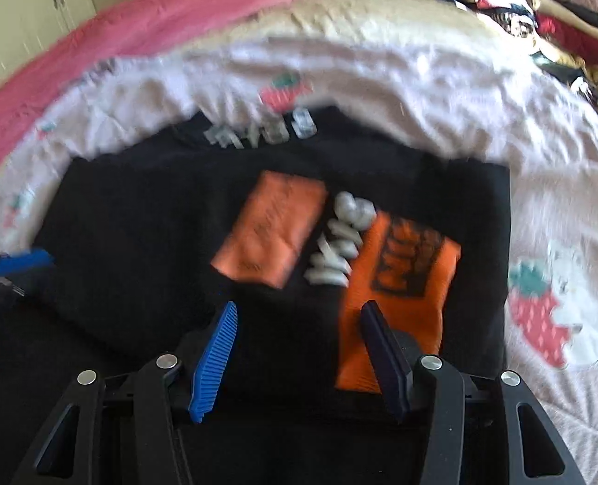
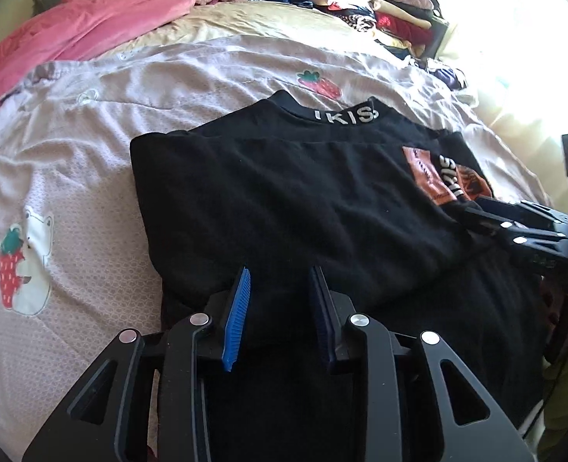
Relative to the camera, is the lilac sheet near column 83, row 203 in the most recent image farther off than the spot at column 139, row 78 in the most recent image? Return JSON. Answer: {"estimate": false}
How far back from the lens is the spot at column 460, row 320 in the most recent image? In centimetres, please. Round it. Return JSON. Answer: {"estimate_cm": 13}
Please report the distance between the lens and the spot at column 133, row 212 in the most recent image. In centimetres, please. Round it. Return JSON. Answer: {"estimate_cm": 14}
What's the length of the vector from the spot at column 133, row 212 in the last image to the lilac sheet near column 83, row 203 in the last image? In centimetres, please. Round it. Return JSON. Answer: {"estimate_cm": 5}
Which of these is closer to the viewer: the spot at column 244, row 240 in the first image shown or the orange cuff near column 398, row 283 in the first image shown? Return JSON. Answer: {"estimate": "orange cuff near column 398, row 283 in the first image shown"}
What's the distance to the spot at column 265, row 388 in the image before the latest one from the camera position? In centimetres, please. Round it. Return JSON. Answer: {"estimate_cm": 11}
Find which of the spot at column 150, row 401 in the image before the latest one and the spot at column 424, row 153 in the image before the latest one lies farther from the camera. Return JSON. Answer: {"estimate": "spot at column 424, row 153 in the image before the latest one"}
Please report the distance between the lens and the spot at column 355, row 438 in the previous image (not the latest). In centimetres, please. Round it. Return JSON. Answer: {"estimate_cm": 10}
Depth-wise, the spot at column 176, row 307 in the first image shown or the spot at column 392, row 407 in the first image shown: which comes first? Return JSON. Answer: {"estimate": "spot at column 392, row 407 in the first image shown"}
